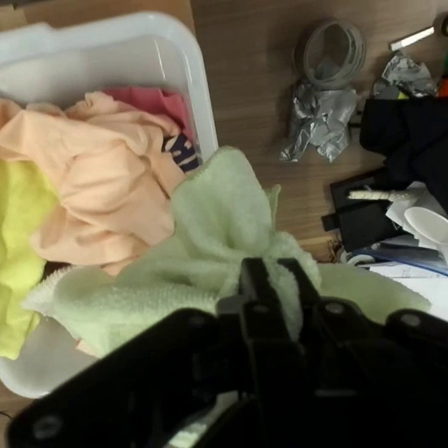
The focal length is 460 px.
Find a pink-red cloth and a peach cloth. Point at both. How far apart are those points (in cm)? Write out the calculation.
Pink-red cloth: pixel (158, 101), depth ~ 40.4 cm
Peach cloth: pixel (91, 144), depth ~ 37.1 cm
Difference across the image ~ 6.8 cm
Depth difference = 40.4 - 37.1 = 3.3 cm
Total distance = sqrt(difference across the image**2 + depth difference**2) = sqrt(6.8**2 + 3.3**2) = 7.6 cm
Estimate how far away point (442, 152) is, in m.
0.636
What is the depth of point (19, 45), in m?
0.295
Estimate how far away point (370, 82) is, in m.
0.686
